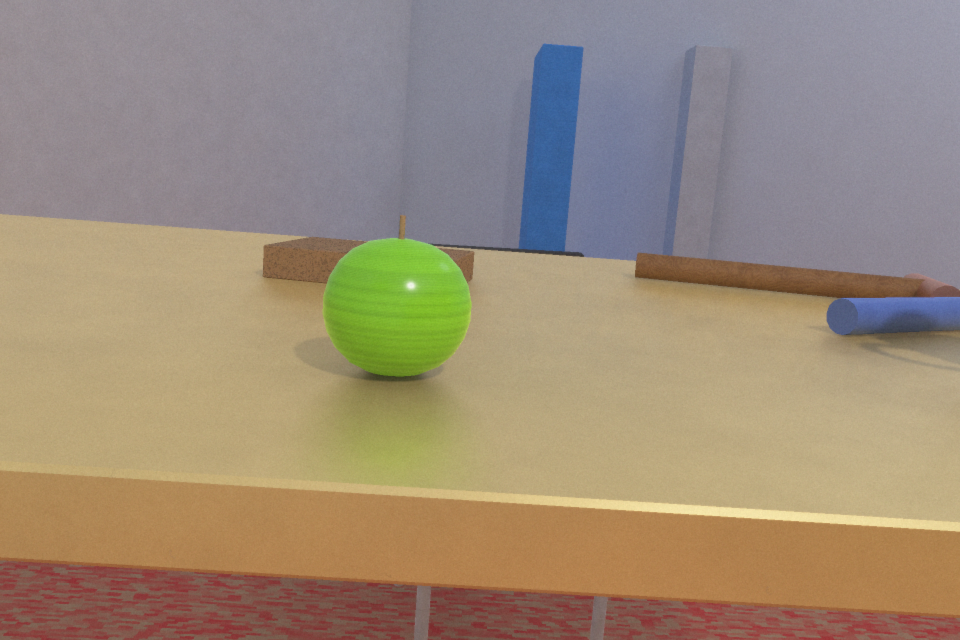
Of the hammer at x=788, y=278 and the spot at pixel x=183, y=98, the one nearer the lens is the hammer at x=788, y=278.
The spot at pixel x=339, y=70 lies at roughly 392 centimeters from the camera.
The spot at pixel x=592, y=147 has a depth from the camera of 380 centimeters.
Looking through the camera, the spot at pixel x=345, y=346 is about 35 centimeters away.
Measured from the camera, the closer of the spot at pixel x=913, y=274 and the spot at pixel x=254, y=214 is the spot at pixel x=913, y=274.
